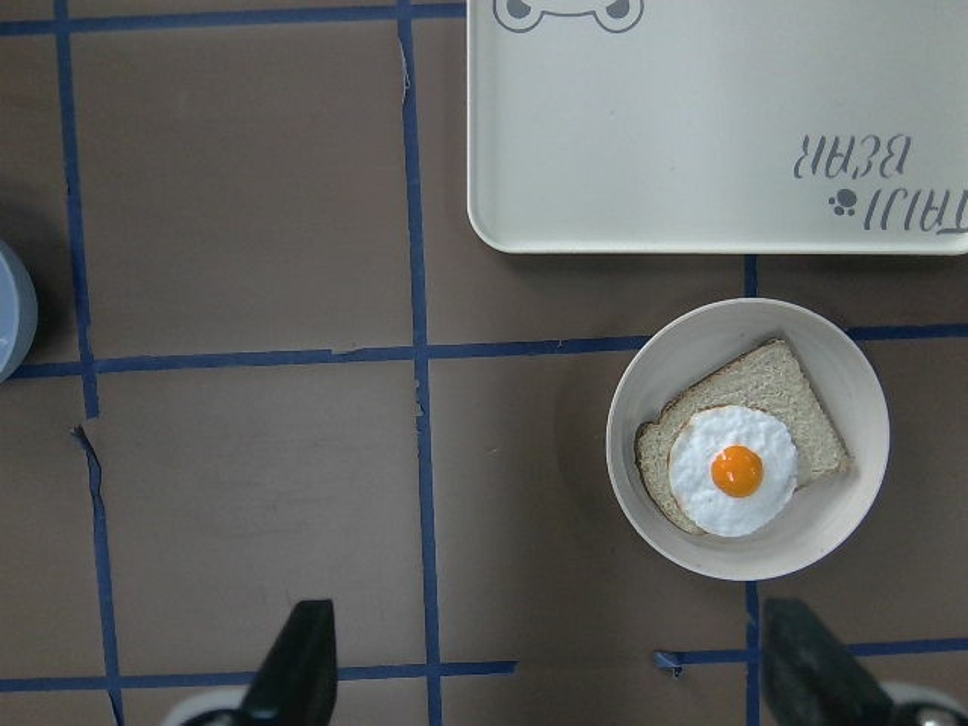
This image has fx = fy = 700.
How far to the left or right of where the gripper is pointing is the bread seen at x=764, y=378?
Right by 0.18 meters.
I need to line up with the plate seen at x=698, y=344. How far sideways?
Right by 0.13 meters.
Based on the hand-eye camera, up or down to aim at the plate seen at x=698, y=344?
Up.
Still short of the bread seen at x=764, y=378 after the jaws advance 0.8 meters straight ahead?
No.
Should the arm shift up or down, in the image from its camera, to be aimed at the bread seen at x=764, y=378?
Up.
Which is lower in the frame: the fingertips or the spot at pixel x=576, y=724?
The spot at pixel x=576, y=724.
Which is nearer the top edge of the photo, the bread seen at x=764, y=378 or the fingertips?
The bread seen at x=764, y=378.
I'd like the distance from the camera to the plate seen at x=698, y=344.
0.49 meters.
